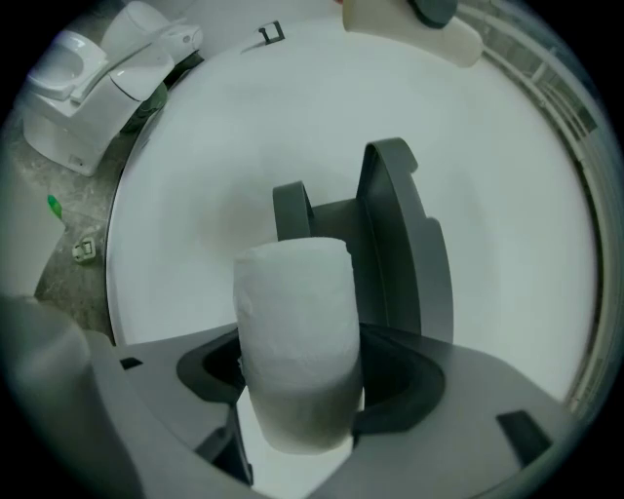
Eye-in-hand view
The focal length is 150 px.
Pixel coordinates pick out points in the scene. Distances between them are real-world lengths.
How far apart, point to point, are point [279, 203] and point [419, 148]?

0.208 m

What's the camera depth reading for point [214, 131]?

0.249 m

Find the distance between point [198, 279] and the camera.

0.211 m

